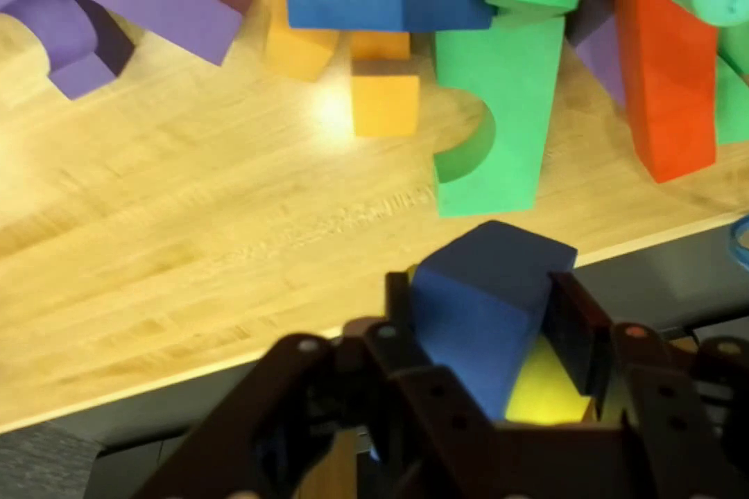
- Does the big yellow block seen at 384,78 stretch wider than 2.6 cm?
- Yes.
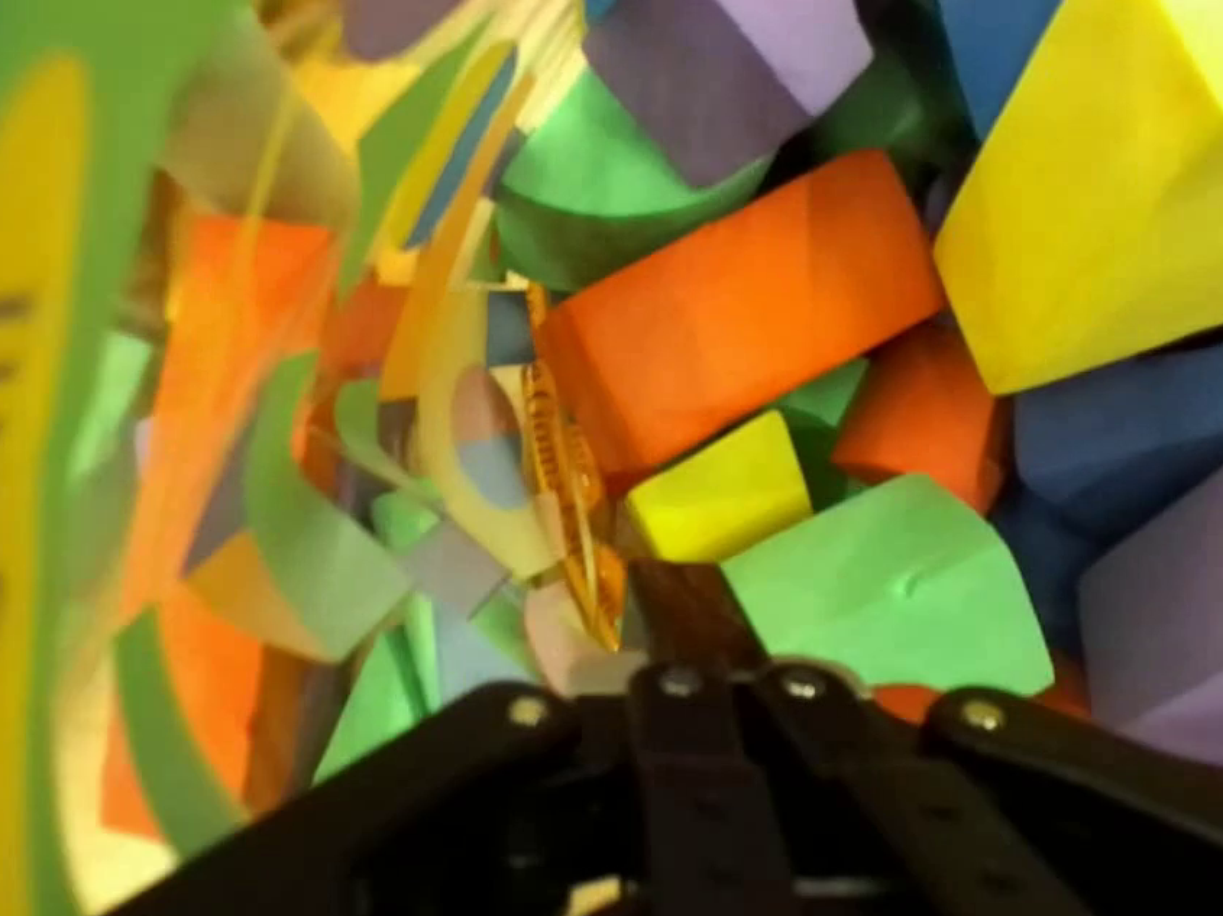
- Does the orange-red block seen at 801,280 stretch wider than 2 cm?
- Yes.
